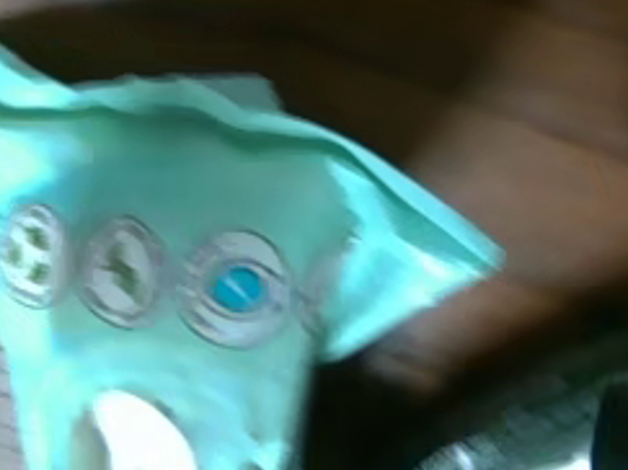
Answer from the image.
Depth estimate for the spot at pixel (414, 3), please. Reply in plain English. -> The depth is 11.7 centimetres.
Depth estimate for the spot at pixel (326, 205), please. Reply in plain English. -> The depth is 10.7 centimetres.
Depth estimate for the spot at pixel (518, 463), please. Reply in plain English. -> The depth is 12.8 centimetres.
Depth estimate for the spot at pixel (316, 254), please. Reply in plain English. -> The depth is 10.7 centimetres.
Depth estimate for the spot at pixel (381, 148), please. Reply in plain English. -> The depth is 12.7 centimetres.
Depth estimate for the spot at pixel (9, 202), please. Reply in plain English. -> The depth is 11.3 centimetres.
